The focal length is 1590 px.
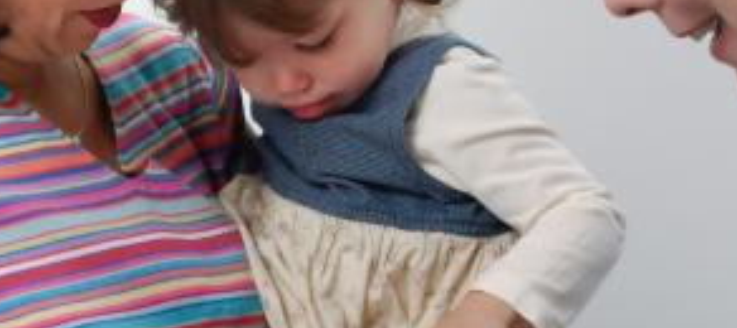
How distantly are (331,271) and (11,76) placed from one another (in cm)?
35

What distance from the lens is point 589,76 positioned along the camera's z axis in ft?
7.99

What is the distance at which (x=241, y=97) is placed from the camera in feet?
5.69

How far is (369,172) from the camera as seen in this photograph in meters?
1.53

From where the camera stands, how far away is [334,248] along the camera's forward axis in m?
1.52

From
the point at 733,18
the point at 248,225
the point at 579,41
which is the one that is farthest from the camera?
the point at 579,41

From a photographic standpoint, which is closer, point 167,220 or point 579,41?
point 167,220

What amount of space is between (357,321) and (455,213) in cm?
14

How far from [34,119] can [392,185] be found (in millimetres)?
346

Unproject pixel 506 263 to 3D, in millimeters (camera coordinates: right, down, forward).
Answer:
(123, 89, 1425)

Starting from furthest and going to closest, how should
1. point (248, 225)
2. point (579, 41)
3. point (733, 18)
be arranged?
1. point (579, 41)
2. point (248, 225)
3. point (733, 18)

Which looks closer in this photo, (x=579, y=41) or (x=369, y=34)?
(x=369, y=34)

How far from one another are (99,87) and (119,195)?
0.19 m

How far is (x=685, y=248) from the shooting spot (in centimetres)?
246

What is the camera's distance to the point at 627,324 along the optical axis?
8.07 ft

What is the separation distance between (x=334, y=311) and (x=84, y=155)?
0.91 ft

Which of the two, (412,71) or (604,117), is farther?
(604,117)

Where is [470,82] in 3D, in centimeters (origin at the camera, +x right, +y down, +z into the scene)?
(10, -8, 152)

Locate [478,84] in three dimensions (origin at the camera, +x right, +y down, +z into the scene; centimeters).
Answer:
(10, -8, 152)

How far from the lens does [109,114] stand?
1.57 metres

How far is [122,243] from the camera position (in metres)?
1.42

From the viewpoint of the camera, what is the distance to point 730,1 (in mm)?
1310

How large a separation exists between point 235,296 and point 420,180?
21 cm
